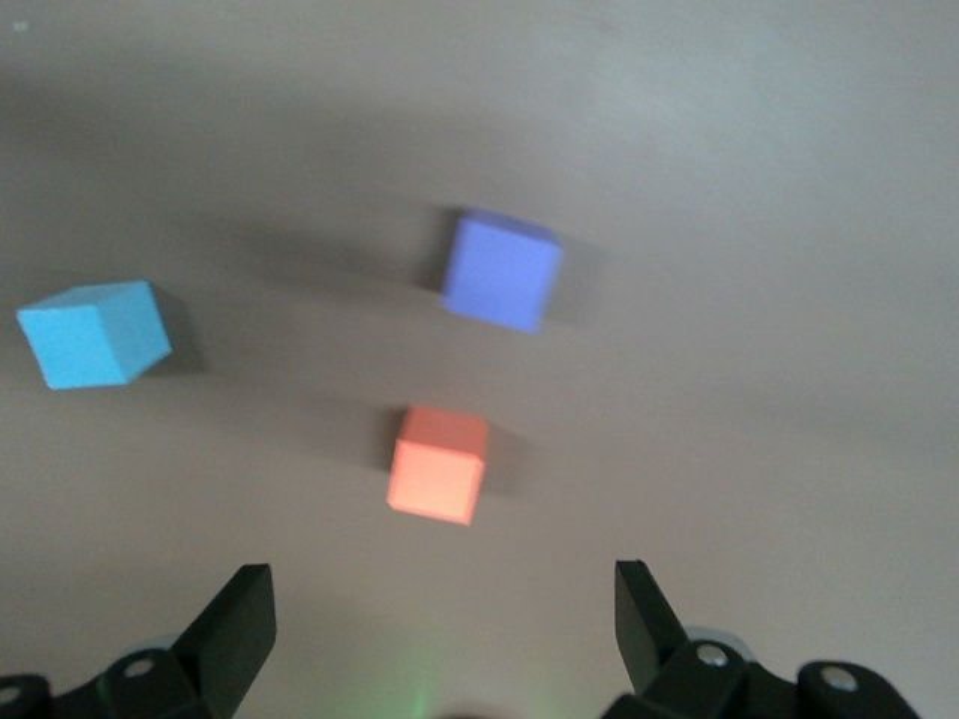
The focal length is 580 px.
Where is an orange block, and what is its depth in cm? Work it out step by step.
Location: (441, 445)
Opposite edges: (429, 516), (448, 413)
Size in pixels = √((448 - 429)² + (516 - 413)²) = 105 px
Actual size ≈ 8.2 cm
Depth = focal length × actual size / size in pixels = 580 × 8.2 / 105 = 45.3 cm
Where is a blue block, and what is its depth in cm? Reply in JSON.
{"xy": [95, 336], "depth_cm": 39.8}
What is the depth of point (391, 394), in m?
0.475
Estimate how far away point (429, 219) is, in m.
0.415
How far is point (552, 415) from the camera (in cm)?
47.5
